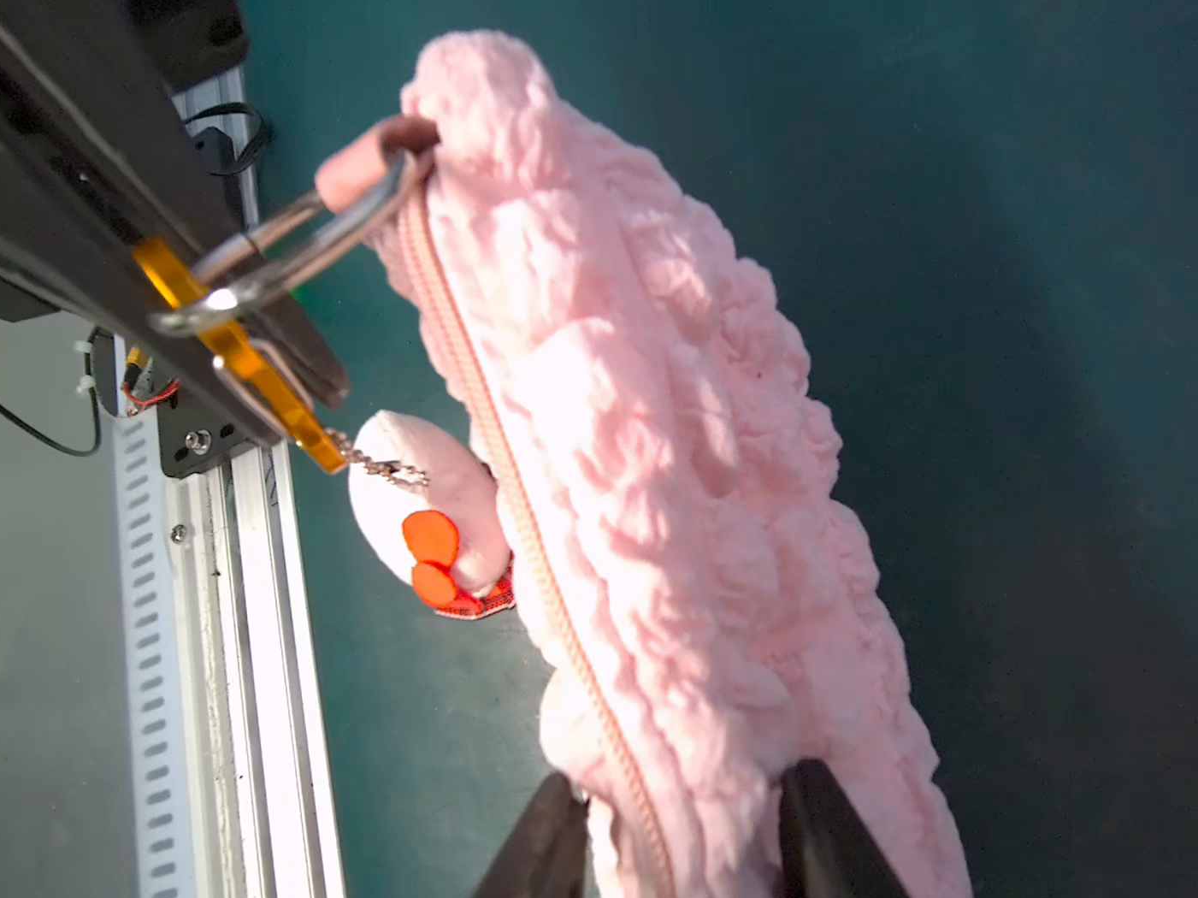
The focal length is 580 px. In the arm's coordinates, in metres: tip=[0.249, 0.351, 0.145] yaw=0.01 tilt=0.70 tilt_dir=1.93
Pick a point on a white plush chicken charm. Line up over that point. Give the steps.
White plush chicken charm: pixel (427, 523)
Where the gripper would land: (693, 821)
Gap right in the image ≈ -0.116 m
Gap up in the image ≈ 0.059 m
Image right, in the arm's axes = (cos(yaw), sin(yaw)) = (cos(0.01), sin(0.01)) = (1.000, 0.010)
Image up, in the arm's axes = (-sin(yaw), cos(yaw)) = (-0.010, 1.000)
Move = gap right · image right + gap up · image up = -0.116 · (1.000, 0.010) + 0.059 · (-0.010, 1.000) = (-0.117, 0.058) m
Goal = tip + move = (0.249, 0.351) + (-0.117, 0.058) = (0.132, 0.409) m
Length of the move = √((-0.117)² + 0.058²) = 0.131 m
Lined up to begin with (within 0.02 m)? 0.131 ≥ 0.02, so no
